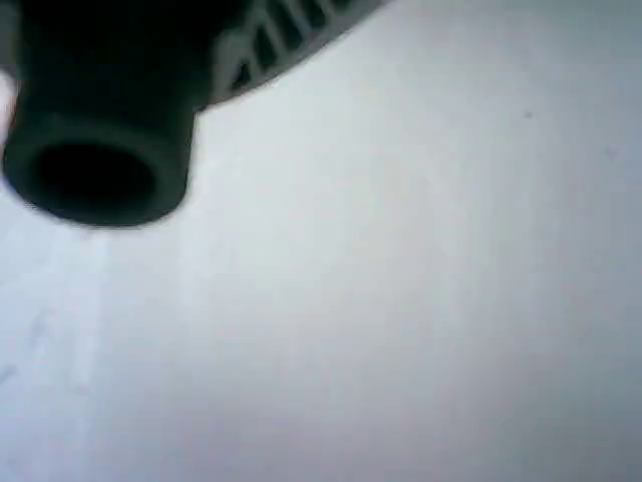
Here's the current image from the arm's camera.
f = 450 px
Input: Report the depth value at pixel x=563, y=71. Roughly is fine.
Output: 8in
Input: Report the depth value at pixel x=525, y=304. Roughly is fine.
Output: 9in
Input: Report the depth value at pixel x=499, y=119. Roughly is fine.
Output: 8in
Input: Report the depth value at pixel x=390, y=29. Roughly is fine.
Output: 7in
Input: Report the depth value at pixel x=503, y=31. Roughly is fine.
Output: 7in
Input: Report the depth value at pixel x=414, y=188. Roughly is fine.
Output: 8in
